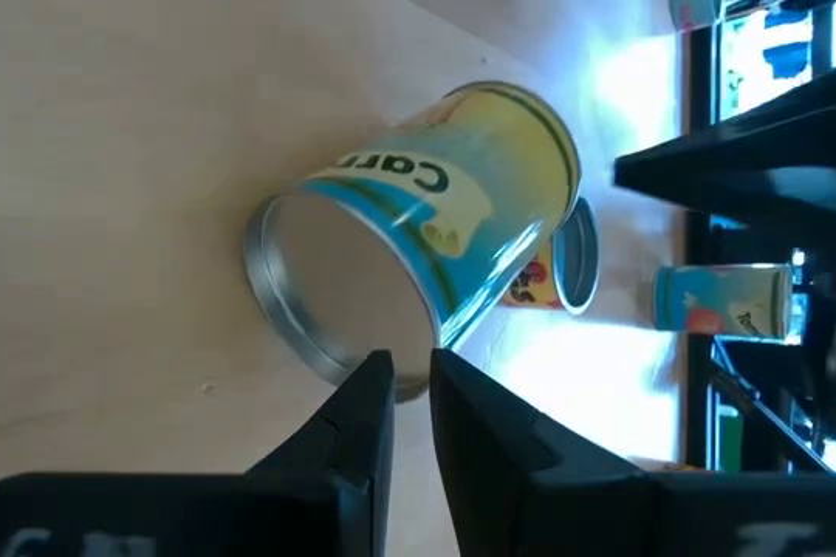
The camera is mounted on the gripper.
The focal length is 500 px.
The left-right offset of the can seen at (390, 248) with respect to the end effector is 0.3 centimeters to the left.
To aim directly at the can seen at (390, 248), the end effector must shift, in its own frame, up.
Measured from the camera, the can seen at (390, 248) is 11.3 centimeters away.
